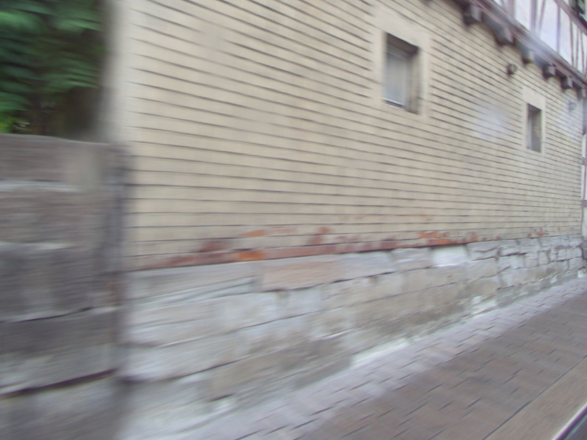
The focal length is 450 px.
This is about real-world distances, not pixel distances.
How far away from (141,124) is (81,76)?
1.67ft

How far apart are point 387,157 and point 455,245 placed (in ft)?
5.34

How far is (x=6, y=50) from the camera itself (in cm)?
272

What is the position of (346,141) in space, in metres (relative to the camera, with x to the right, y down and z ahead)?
(0.44, -0.63, 3.72)

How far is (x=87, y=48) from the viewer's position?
2800 mm

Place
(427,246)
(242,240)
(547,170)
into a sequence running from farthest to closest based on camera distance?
(547,170)
(427,246)
(242,240)

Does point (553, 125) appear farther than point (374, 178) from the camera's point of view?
Yes

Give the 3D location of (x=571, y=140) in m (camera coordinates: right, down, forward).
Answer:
(5.01, -1.37, 7.86)

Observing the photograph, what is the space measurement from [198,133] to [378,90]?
1.93m

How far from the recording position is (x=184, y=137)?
274 cm

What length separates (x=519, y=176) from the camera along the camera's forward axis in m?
6.23

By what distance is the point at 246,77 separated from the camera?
302 cm

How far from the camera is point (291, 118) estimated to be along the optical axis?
330 cm

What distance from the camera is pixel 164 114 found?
2.64 metres

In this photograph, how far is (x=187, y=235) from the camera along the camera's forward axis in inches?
109

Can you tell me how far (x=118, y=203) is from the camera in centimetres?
249

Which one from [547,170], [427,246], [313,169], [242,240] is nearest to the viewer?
[242,240]

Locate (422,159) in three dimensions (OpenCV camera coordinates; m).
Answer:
(1.32, -0.59, 4.52)

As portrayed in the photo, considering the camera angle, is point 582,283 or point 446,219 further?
point 582,283

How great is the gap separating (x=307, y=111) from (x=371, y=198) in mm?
1042

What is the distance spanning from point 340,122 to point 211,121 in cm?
124

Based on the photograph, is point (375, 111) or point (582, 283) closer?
point (375, 111)

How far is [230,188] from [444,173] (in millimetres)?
2775
